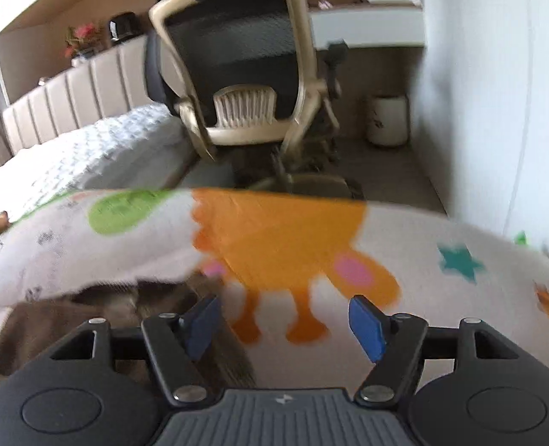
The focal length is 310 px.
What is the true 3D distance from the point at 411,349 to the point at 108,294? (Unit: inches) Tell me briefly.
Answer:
As the crow flies, the point at 411,349 to the point at 108,294 is 10.7 inches.
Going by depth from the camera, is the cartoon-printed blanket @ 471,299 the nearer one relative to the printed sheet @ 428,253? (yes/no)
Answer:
Yes
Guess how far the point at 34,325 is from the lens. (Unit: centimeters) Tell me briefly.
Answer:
The range from the camera to the point at 34,325 is 22.7 centimeters.
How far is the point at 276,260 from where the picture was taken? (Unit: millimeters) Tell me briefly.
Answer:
The distance between the lens and the point at 276,260 is 269 millimeters.
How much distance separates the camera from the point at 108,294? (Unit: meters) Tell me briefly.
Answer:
The estimated depth of the point at 108,294 from the camera is 0.263 meters.
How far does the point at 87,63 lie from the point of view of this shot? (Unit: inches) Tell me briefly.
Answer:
The z-distance from the camera to the point at 87,63 is 47.8 inches.
